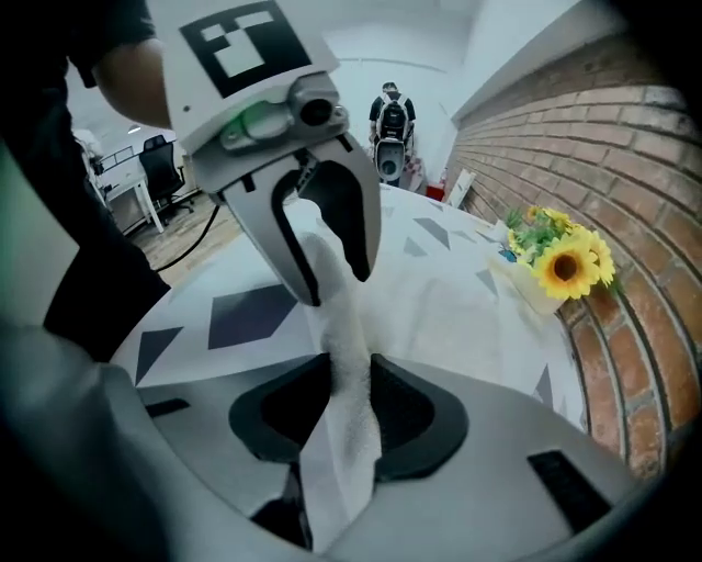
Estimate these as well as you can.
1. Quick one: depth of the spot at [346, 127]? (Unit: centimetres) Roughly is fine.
9 centimetres
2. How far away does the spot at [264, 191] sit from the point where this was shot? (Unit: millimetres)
85 millimetres
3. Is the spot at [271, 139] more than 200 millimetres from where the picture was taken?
no
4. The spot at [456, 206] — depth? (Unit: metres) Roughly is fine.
0.88 metres
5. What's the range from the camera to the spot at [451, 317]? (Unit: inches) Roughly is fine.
7 inches
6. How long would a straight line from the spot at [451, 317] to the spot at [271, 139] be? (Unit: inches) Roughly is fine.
9 inches
